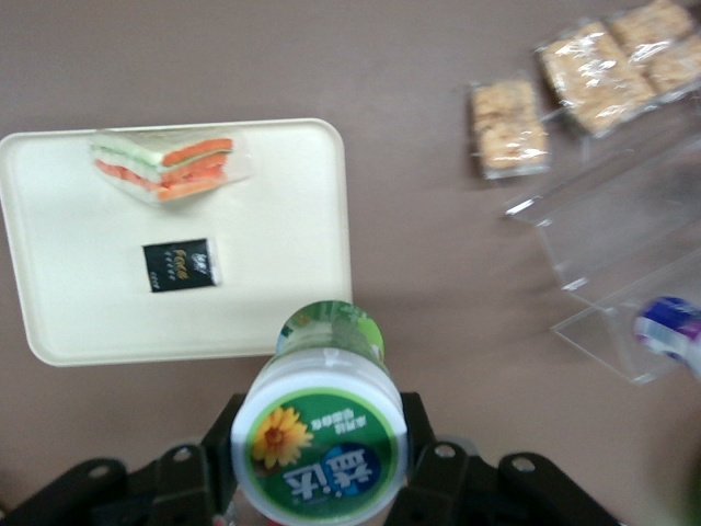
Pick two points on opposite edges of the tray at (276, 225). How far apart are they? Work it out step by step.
Physical span ~ 38.9 cm
Edges: (11, 251), (347, 233)
Span in the image = sqrt((347 - 11)**2 + (251 - 233)**2) = 336 px
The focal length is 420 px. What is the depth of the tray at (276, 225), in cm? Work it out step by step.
Depth = focal length * physical span / span in the image = 420 * 38.9 / 336 = 48.6 cm
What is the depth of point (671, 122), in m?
0.477
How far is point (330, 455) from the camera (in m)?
0.123
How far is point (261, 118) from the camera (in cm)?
46.7
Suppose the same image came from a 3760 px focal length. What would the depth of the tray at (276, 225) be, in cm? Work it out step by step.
Depth = focal length * physical span / span in the image = 3760 * 38.9 / 336 = 435.3 cm
